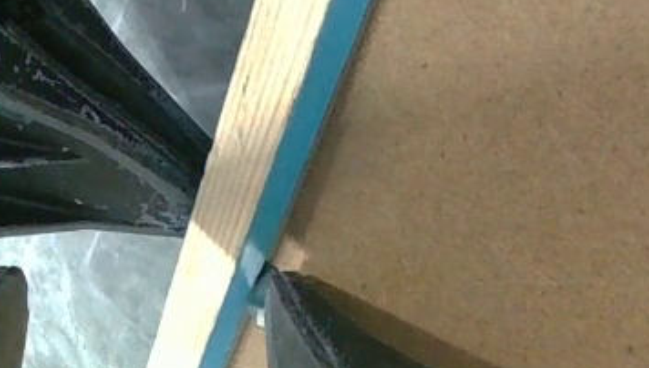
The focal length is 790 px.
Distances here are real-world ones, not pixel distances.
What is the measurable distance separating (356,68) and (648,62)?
4.4 centimetres

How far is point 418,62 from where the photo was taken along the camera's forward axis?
12.1 centimetres

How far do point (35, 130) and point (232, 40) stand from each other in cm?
4.5

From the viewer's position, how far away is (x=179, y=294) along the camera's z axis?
0.17 metres

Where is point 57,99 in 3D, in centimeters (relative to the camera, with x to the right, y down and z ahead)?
(-4.7, -1.5, 13.3)

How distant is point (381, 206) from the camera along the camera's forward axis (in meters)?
0.14

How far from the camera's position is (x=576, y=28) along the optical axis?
10.3 centimetres

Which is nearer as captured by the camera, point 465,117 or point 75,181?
point 465,117

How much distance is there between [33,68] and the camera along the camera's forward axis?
0.425 feet

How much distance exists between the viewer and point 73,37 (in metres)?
0.14

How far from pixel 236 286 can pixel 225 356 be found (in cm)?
2.5

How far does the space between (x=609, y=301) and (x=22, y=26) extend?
0.10 meters

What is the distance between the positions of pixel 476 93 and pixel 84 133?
2.65 inches

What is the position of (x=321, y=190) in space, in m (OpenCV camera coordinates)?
(-0.001, 0.001, 0.142)

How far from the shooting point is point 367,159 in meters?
0.13

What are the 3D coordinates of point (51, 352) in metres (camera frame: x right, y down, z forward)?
(-0.107, 0.067, 0.298)

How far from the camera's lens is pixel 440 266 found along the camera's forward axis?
5.07 inches

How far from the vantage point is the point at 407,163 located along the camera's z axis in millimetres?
128

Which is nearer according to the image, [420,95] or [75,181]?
[420,95]
